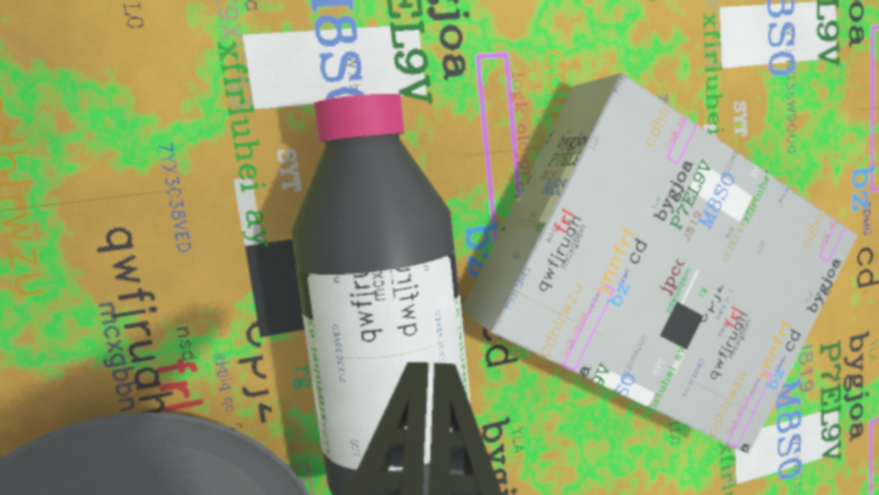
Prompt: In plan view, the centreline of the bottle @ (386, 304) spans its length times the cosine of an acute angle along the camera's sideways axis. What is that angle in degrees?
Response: 84

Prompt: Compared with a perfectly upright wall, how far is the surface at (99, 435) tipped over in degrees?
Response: 60

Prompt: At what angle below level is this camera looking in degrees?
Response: 72

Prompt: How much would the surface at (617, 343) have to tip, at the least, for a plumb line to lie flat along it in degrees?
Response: 90

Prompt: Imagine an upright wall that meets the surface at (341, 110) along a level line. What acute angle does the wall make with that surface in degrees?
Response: 58

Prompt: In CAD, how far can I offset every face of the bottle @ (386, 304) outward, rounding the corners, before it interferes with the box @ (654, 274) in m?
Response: 0.009

